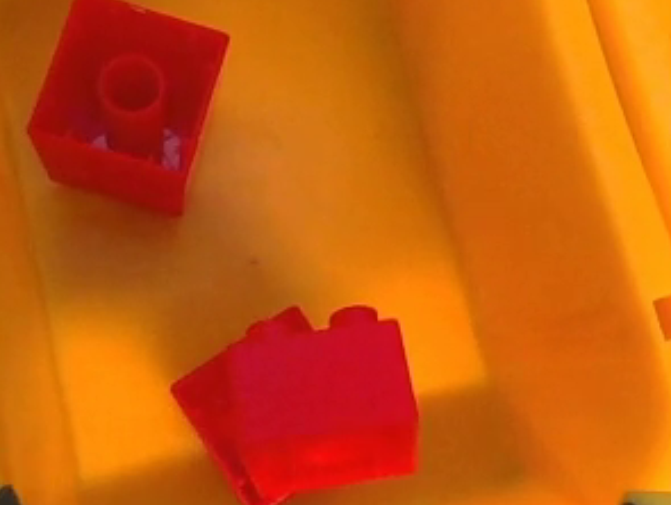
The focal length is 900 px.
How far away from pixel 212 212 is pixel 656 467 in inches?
4.43

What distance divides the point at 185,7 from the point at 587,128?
0.114 m

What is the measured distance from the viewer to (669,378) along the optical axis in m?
0.146

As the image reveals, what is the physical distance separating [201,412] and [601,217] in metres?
0.089

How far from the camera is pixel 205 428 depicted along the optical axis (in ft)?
0.609

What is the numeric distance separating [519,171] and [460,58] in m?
0.031

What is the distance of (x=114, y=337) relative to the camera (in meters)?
0.206

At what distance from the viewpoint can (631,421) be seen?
6.14 inches

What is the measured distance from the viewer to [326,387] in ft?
0.509

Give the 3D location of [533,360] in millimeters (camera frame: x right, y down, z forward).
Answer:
(41, 22, 189)

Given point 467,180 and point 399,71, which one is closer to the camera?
point 467,180

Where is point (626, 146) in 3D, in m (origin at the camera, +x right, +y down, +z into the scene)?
(0.049, -0.018, 0.151)

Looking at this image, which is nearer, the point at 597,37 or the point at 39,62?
the point at 597,37

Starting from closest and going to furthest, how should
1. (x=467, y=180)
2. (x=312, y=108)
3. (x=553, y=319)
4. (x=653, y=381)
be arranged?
(x=653, y=381) < (x=553, y=319) < (x=467, y=180) < (x=312, y=108)

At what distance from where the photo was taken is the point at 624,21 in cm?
15.4

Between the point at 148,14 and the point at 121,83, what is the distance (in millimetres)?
15

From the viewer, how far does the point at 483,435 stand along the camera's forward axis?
0.217 metres

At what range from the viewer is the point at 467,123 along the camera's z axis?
19.4 centimetres

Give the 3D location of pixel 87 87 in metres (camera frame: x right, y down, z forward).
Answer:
(-0.049, -0.033, 0.175)

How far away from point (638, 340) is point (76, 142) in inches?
4.27

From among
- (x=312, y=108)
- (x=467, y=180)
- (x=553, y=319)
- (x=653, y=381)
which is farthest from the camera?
(x=312, y=108)

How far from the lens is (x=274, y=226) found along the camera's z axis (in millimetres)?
217

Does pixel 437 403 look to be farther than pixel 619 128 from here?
Yes
